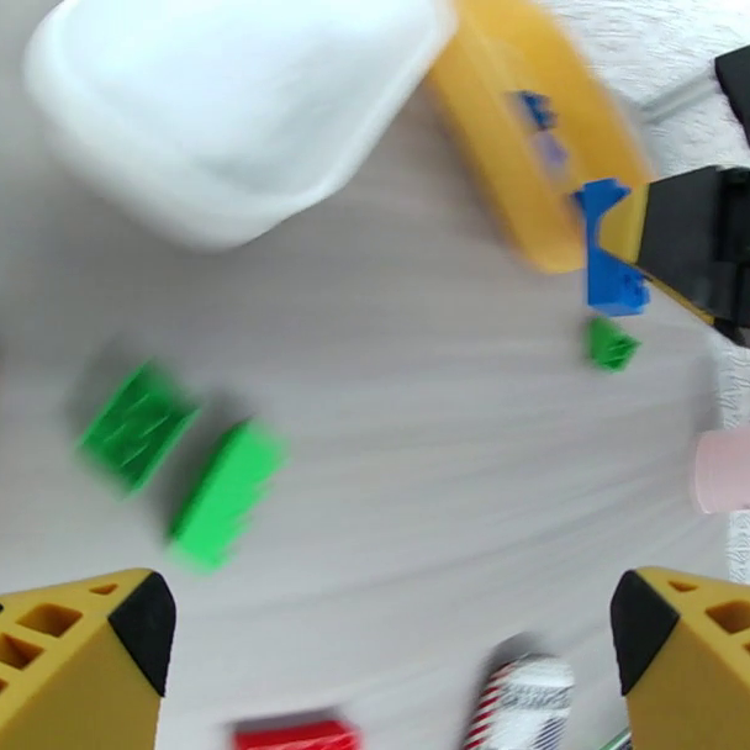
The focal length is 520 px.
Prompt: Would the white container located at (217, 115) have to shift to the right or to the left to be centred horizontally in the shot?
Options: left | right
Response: right

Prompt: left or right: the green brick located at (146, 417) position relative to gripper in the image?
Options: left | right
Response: left

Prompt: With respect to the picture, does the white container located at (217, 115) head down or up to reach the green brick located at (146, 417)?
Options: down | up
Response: down

